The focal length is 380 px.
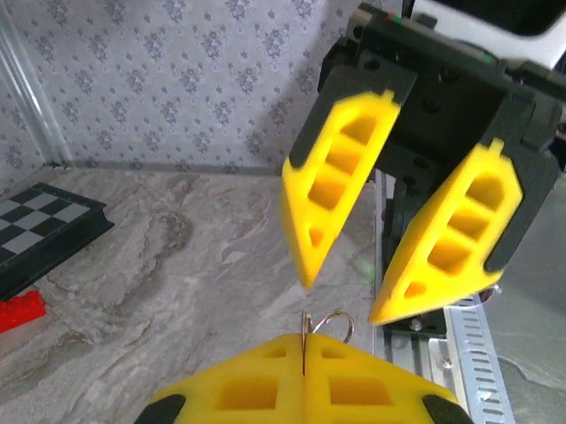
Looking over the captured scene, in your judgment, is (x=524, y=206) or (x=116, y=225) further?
(x=116, y=225)

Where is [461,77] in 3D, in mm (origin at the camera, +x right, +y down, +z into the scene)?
(60, -45, 124)

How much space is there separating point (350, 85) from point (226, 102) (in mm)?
671

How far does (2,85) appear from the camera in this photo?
77.9 cm

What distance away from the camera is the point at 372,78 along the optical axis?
0.126m

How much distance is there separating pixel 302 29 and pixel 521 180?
624mm

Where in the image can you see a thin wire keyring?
(327, 321)

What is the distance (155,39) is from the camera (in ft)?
2.348

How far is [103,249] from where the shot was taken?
59.2cm

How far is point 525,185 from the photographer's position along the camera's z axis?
111 mm

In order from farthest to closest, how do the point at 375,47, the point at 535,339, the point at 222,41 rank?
1. the point at 222,41
2. the point at 535,339
3. the point at 375,47

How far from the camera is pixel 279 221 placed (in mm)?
620

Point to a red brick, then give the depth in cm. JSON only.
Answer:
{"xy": [13, 311], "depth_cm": 47.3}

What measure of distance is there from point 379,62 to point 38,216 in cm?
63.6

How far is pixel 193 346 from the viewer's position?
434 mm

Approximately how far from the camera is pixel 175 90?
76.6cm

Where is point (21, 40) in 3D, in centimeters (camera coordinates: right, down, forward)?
(-52.0, -34.1, 76.8)

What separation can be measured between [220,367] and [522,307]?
18.99 inches

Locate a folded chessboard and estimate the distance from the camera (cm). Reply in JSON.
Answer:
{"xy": [32, 224], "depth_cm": 58.8}

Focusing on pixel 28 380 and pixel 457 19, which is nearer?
pixel 457 19
